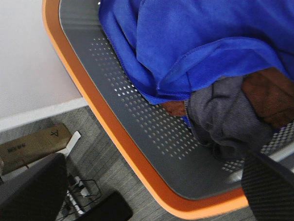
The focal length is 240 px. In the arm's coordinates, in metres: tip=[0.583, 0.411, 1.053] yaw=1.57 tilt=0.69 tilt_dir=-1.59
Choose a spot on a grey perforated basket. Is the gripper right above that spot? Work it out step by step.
Grey perforated basket: at (146, 131)
Where the gripper would land: (282, 77)
Error right in the image ≈ -0.152 m
Error up in the image ≈ -0.091 m
Image right, in the arm's axes = (cos(yaw), sin(yaw)) = (cos(1.57), sin(1.57)) = (0.001, 1.000)
Image up, in the arm's axes = (-sin(yaw), cos(yaw)) = (-1.000, 0.001)
Move = error right × image right + error up × image up = -0.152 × (0.001, 1.000) + (-0.091) × (-1.000, 0.001) = (0.091, -0.152) m
Goal = tip + move = (0.583, 0.411) + (0.091, -0.152) = (0.674, 0.259) m
Distance to move = √(0.091² + (-0.152)²) = 0.177 m
Lined up (within 0.02 m)? 0.177 ≥ 0.02, so no
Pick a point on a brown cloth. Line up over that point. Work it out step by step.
Brown cloth: at (277, 95)
Where the gripper would land: (282, 77)
Error right in the image ≈ -0.002 m
Error up in the image ≈ -0.024 m
Image right, in the arm's axes = (cos(yaw), sin(yaw)) = (cos(1.57), sin(1.57)) = (0.001, 1.000)
Image up, in the arm's axes = (-sin(yaw), cos(yaw)) = (-1.000, 0.001)
Move = error right × image right + error up × image up = -0.002 × (0.001, 1.000) + (-0.024) × (-1.000, 0.001) = (0.024, -0.002) m
Goal = tip + move = (0.583, 0.411) + (0.024, -0.002) = (0.607, 0.409) m
Distance to move = √(0.024² + (-0.002)²) = 0.024 m
Lined up already (within 0.02 m)? 0.024 ≥ 0.02, so no
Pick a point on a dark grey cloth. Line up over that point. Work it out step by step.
Dark grey cloth: at (223, 117)
Where the gripper would land: (282, 77)
Error right in the image ≈ -0.061 m
Error up in the image ≈ -0.064 m
Image right, in the arm's axes = (cos(yaw), sin(yaw)) = (cos(1.57), sin(1.57)) = (0.001, 1.000)
Image up, in the arm's axes = (-sin(yaw), cos(yaw)) = (-1.000, 0.001)
Move = error right × image right + error up × image up = -0.061 × (0.001, 1.000) + (-0.064) × (-1.000, 0.001) = (0.064, -0.061) m
Goal = tip + move = (0.583, 0.411) + (0.064, -0.061) = (0.647, 0.350) m
Distance to move = √(0.064² + (-0.061)²) = 0.088 m
Lined up already (within 0.02 m)? 0.088 ≥ 0.02, so no
